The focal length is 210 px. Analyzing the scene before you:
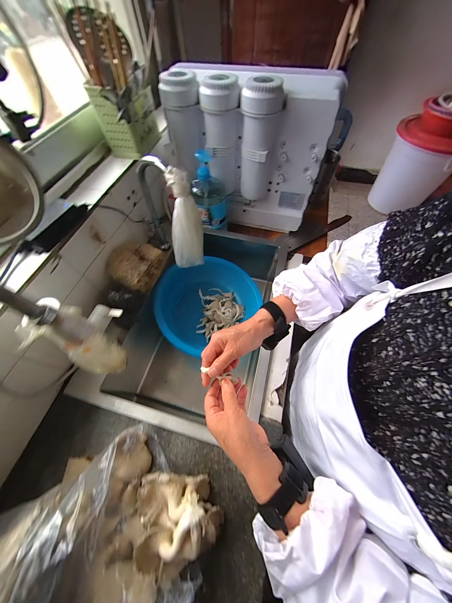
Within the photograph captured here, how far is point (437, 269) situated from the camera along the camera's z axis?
0.609ft

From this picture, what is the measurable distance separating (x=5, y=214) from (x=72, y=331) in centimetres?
44.8

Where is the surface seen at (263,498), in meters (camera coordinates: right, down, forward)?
(0.044, 0.230, 0.241)

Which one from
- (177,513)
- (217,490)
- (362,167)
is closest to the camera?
(177,513)

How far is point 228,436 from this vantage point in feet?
0.905

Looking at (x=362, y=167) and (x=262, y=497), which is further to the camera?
(x=362, y=167)

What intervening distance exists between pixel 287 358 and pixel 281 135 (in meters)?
0.575

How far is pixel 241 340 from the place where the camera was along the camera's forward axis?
33.6 cm

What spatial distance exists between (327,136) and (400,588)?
2.549 ft

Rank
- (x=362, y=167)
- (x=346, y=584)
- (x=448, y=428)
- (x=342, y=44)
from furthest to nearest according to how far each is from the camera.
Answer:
1. (x=362, y=167)
2. (x=342, y=44)
3. (x=346, y=584)
4. (x=448, y=428)

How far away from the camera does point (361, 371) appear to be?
8.89 inches

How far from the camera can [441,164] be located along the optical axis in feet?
5.228

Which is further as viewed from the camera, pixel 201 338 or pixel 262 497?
pixel 201 338

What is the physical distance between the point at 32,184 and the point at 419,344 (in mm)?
446

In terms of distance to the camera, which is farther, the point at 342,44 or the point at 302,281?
the point at 342,44

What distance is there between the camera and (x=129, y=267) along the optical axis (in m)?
0.527

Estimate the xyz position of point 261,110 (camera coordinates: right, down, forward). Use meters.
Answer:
(0.084, -0.445, 0.480)

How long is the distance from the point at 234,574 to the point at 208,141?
934mm

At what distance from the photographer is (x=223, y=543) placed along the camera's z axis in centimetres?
35.3

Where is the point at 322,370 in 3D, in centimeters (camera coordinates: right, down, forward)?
(13.0, 9.3, 27.8)

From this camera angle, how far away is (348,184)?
6.562 ft

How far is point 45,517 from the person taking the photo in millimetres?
298

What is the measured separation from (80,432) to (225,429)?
1.234ft
